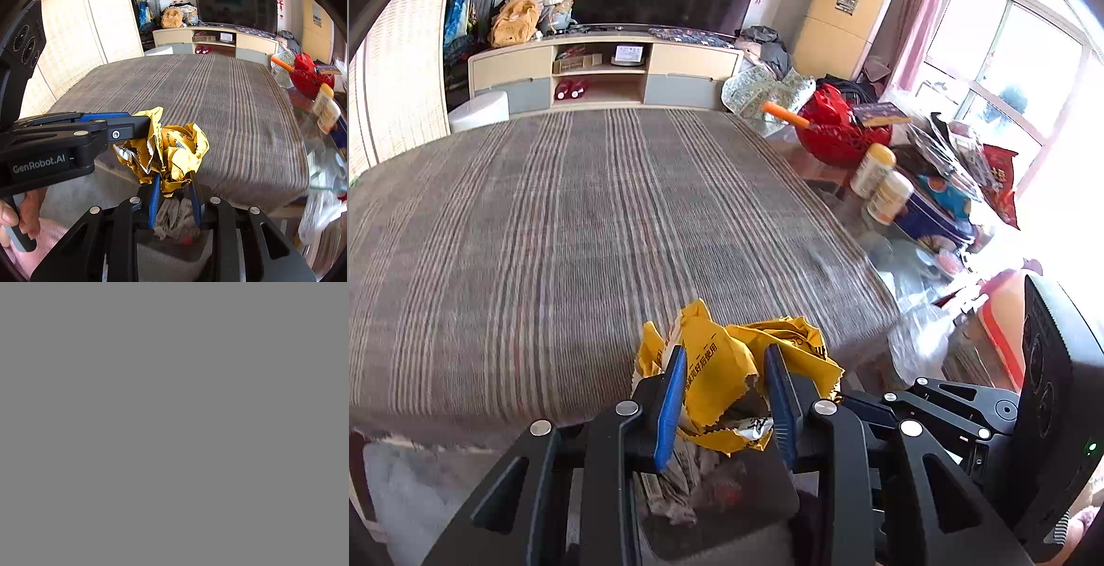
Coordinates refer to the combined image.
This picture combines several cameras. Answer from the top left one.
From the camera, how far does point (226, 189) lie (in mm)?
166

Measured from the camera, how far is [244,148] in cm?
19.8

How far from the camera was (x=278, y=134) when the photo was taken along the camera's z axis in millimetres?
203

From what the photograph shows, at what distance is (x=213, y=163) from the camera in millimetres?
193

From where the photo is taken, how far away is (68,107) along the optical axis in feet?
1.33

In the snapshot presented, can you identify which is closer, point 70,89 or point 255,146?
point 255,146

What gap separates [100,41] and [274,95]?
108.6 centimetres

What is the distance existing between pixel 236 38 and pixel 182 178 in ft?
5.18

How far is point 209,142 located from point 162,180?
135 millimetres

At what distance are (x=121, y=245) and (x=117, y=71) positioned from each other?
0.67 m

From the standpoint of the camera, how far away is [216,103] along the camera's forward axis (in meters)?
0.28

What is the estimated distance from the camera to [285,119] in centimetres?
22.0

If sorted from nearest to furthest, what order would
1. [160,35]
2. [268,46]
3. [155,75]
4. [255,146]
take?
[255,146], [155,75], [268,46], [160,35]

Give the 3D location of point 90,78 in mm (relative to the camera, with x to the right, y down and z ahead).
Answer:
(-455, -350, 566)

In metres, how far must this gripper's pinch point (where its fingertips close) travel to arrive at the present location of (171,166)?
0.04

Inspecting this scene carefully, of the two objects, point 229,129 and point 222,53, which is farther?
point 222,53

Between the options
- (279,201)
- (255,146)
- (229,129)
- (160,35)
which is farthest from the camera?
(160,35)

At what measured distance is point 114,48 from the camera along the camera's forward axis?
2.634 ft

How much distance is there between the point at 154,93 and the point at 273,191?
339mm

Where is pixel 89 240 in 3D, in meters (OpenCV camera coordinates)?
(-0.039, 0.045, 0.040)

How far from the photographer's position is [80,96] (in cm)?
43.9

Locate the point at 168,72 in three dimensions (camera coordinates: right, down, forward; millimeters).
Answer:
(-15, -234, 405)

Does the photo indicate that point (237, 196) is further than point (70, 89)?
No

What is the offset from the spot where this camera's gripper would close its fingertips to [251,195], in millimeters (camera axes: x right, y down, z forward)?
(107, 38, 24)

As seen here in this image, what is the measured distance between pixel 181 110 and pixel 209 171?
14.5cm

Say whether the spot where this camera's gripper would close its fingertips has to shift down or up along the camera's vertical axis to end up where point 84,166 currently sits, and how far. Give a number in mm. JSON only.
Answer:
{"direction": "up", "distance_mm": 25}

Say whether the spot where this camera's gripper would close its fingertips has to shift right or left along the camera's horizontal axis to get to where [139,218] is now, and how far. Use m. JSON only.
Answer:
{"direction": "left", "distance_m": 0.020}
